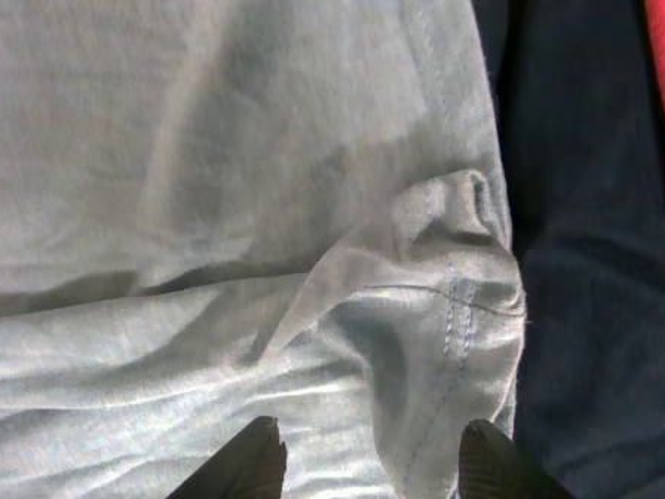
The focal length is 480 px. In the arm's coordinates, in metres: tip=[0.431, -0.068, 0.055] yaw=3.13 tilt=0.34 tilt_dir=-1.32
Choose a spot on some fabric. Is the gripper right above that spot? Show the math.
Fabric: pixel (204, 213)
Going straight down, the gripper lands at: (384, 372)
Gap right in the picture ~ -0.062 m
Gap up in the picture ~ 0.045 m
Picture right, in the arm's axes = (cos(yaw), sin(yaw)) = (cos(3.13), sin(3.13)) = (-1.000, 0.012)
Picture up, in the arm's axes = (-sin(yaw), cos(yaw)) = (-0.012, -1.000)
Move = gap right * picture right + gap up * picture up = -0.062 * (-1.000, 0.012) + 0.045 * (-0.012, -1.000) = (0.061, -0.046) m
Goal = tip + move = (0.431, -0.068) + (0.061, -0.046) = (0.492, -0.114) m
Length of the move = sqrt(0.061**2 + (-0.046)**2) = 0.076 m
Lined up (within 0.02 m)? 0.076 >= 0.02, so no
